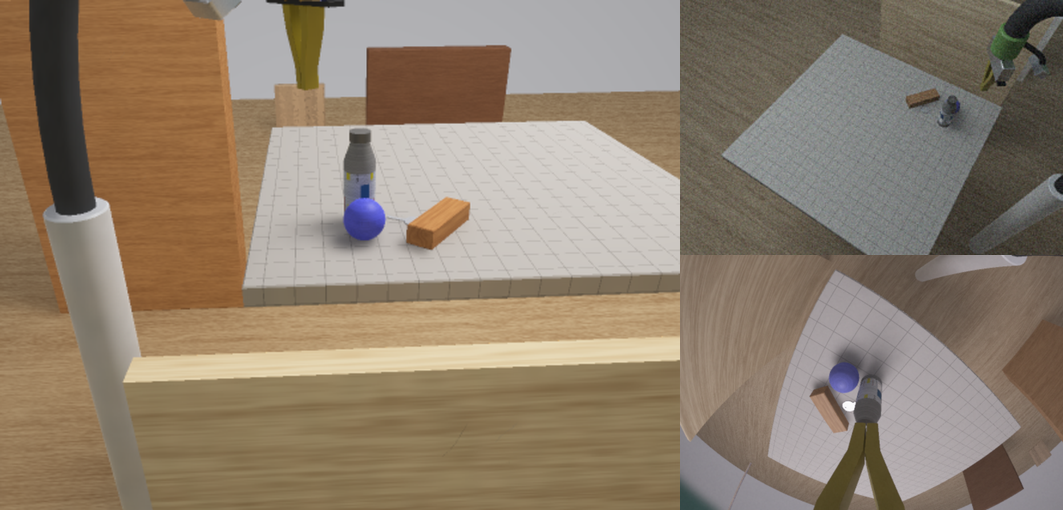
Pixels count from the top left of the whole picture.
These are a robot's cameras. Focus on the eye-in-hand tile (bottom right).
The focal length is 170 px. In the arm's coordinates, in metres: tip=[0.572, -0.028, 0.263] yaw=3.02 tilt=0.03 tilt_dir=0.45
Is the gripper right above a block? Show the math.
Block: at (829, 409)
Where the gripper would land: (877, 350)
Gap right in the image: about -0.102 m
Gap up in the image: about -0.124 m
Image right, in the arm's axes = (cos(yaw), sin(yaw)) = (cos(3.02), sin(3.02)) = (-0.993, 0.121)
Image up, in the arm's axes = (-sin(yaw), cos(yaw)) = (-0.121, -0.993)
Move = gap right * image right + gap up * image up = -0.102 * (-0.993, 0.121) + (-0.124) * (-0.121, -0.993) = (0.116, 0.111) m
Target = tip + move = (0.572, -0.028) + (0.116, 0.111) = (0.688, 0.083) m
Length of the move = sqrt(0.116^2 + 0.111^2) = 0.161 m
Lined up (within 0.02 m)? 0.161 >= 0.02, so no
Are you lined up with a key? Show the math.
Key: at (848, 405)
Where the gripper would land: (877, 350)
Gap right in the image: about -0.063 m
Gap up in the image: about -0.133 m
Image right, in the arm's axes = (cos(yaw), sin(yaw)) = (cos(3.02), sin(3.02)) = (-0.993, 0.121)
Image up, in the arm's axes = (-sin(yaw), cos(yaw)) = (-0.121, -0.993)
Move = gap right * image right + gap up * image up = -0.063 * (-0.993, 0.121) + (-0.133) * (-0.121, -0.993) = (0.079, 0.124) m
Target = tip + move = (0.572, -0.028) + (0.079, 0.124) = (0.651, 0.096) m
Length of the move = sqrt(0.079^2 + 0.124^2) = 0.147 m
Lined up (within 0.02 m)? 0.147 >= 0.02, so no
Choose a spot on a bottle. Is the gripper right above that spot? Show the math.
Bottle: at (868, 400)
Where the gripper would land: (877, 350)
Gap right in the image: about -0.010 m
Gap up in the image: about -0.053 m
Image right, in the arm's axes = (cos(yaw), sin(yaw)) = (cos(3.02), sin(3.02)) = (-0.993, 0.121)
Image up, in the arm's axes = (-sin(yaw), cos(yaw)) = (-0.121, -0.993)
Move = gap right * image right + gap up * image up = -0.010 * (-0.993, 0.121) + (-0.053) * (-0.121, -0.993) = (0.016, 0.051) m
Target = tip + move = (0.572, -0.028) + (0.016, 0.051) = (0.588, 0.023) m
Length of the move = sqrt(0.016^2 + 0.051^2) = 0.053 m
Lined up (within 0.02 m)? 0.053 >= 0.02, so no
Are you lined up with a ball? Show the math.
Ball: at (843, 377)
Where the gripper would land: (877, 350)
Gap right in the image: about -0.054 m
Gap up in the image: about -0.032 m
Image right, in the arm's axes = (cos(yaw), sin(yaw)) = (cos(3.02), sin(3.02)) = (-0.993, 0.121)
Image up, in the arm's axes = (-sin(yaw), cos(yaw)) = (-0.121, -0.993)
Move = gap right * image right + gap up * image up = -0.054 * (-0.993, 0.121) + (-0.032) * (-0.121, -0.993) = (0.057, 0.025) m
Target = tip + move = (0.572, -0.028) + (0.057, 0.025) = (0.629, -0.003) m
Length of the move = sqrt(0.057^2 + 0.025^2) = 0.062 m
Lined up (within 0.02 m)? 0.062 >= 0.02, so no
